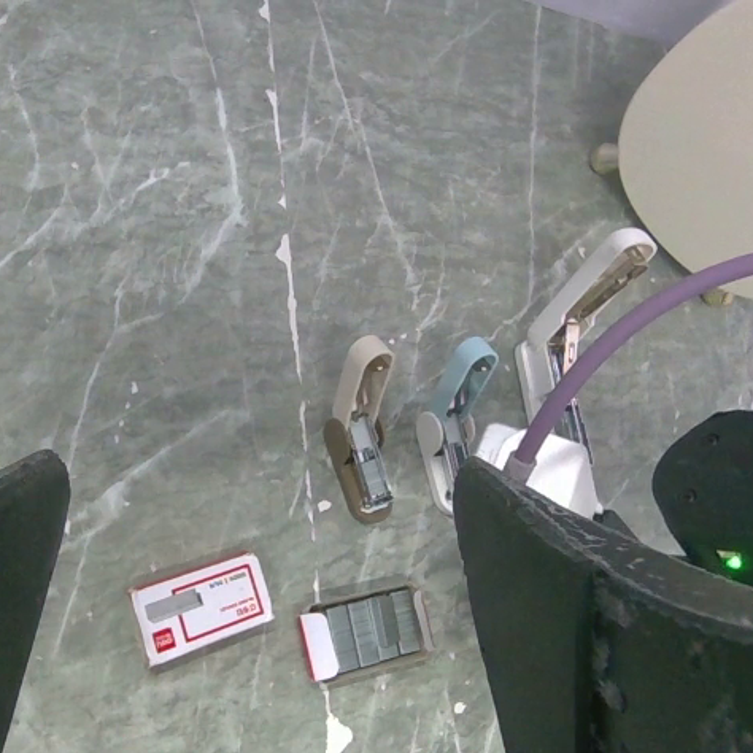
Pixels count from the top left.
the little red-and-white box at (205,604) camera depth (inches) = 13.7
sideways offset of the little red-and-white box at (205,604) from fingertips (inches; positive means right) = -1.4
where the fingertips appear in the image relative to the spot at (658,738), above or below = above
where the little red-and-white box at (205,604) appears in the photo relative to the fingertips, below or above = below
